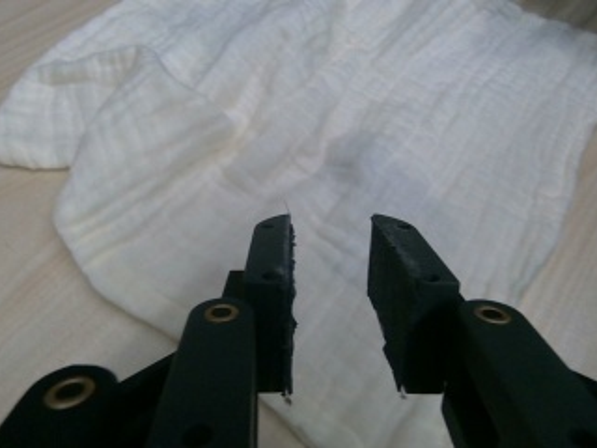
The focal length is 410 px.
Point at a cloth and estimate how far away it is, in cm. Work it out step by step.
Pixel: (349, 122)
Endpoints: (75, 31), (534, 278)
Apparent size = sqrt((534 - 75)^2 + (278 - 31)^2) = 521 px
Physical size ≈ 25.8 cm
Depth = focal length * physical size / apparent size = 410 * 25.8 / 521 = 20.3 cm
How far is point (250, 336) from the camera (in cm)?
6.6
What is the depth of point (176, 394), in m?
0.05
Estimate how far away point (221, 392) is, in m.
0.05
